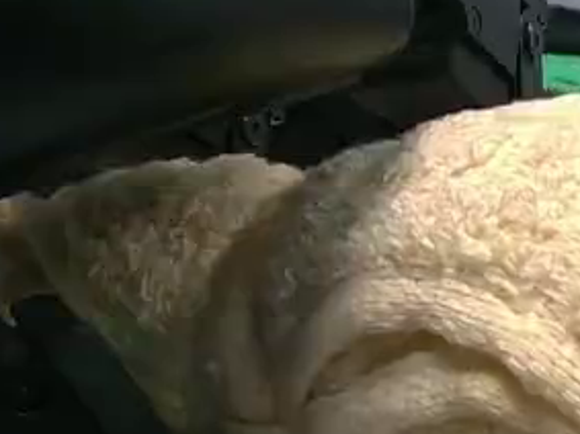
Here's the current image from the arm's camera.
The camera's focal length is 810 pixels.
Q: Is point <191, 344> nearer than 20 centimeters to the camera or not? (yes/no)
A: yes
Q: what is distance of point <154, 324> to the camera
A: Approximately 9.1 centimeters.
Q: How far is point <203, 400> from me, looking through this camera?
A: About 9.2 centimeters.
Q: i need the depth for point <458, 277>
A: About 7.8 centimeters.
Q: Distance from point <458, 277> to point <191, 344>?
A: About 3.1 centimeters apart.
